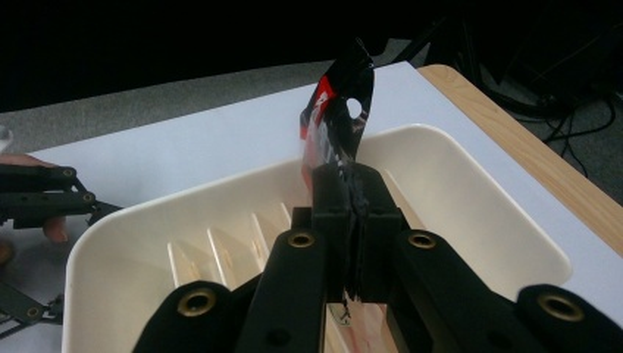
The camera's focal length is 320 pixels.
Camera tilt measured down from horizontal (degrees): 53
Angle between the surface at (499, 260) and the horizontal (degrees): 82
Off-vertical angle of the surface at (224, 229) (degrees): 6
